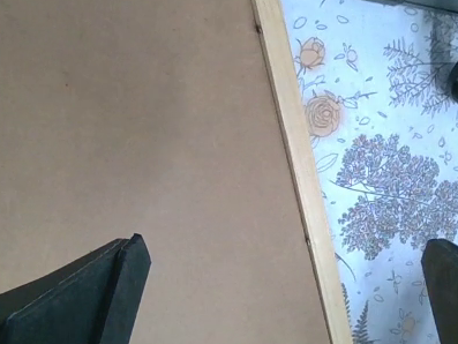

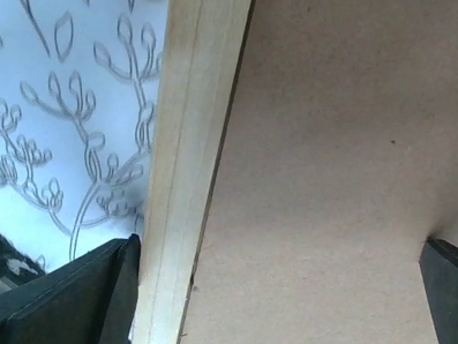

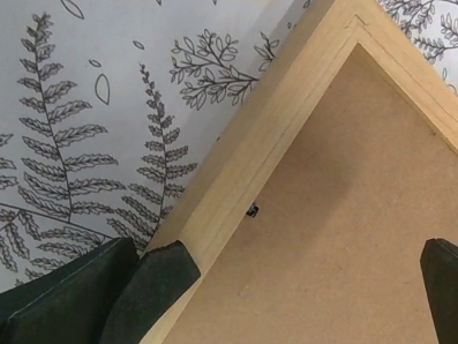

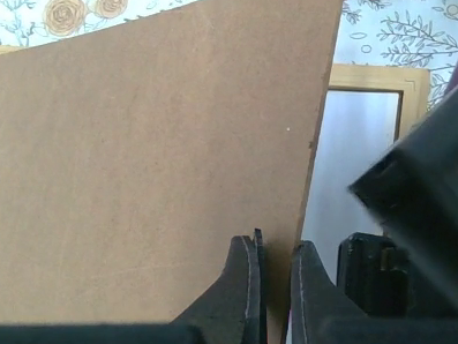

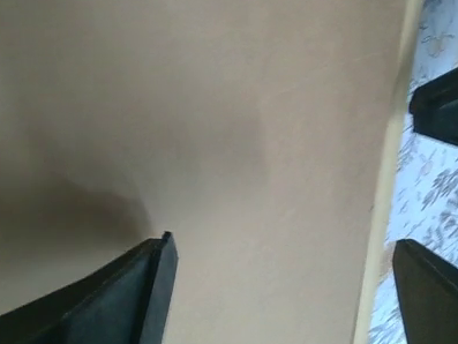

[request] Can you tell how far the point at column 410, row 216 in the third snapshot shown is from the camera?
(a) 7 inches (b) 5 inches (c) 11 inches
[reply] (a)
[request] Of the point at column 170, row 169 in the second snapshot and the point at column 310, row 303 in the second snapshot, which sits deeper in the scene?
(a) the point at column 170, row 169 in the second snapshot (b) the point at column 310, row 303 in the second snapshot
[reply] (b)
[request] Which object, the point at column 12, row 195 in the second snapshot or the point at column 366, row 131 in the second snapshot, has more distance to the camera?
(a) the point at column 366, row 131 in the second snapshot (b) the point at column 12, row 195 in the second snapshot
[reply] (b)
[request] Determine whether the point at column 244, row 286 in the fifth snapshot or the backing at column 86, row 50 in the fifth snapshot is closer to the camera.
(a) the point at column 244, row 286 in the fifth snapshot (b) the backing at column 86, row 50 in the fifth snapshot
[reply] (b)
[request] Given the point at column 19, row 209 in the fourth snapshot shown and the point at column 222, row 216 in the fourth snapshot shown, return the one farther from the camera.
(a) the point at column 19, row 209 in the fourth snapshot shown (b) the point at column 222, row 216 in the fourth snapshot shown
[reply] (a)
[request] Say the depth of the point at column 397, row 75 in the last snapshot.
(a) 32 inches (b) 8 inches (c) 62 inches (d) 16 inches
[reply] (b)
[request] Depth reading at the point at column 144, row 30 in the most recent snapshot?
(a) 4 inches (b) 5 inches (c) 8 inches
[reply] (b)
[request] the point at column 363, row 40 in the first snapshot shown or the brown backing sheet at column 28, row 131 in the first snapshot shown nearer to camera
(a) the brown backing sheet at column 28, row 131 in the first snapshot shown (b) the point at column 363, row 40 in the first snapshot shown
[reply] (a)
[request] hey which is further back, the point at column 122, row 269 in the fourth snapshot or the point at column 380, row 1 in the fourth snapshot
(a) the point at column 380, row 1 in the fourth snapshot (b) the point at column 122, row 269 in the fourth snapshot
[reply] (a)
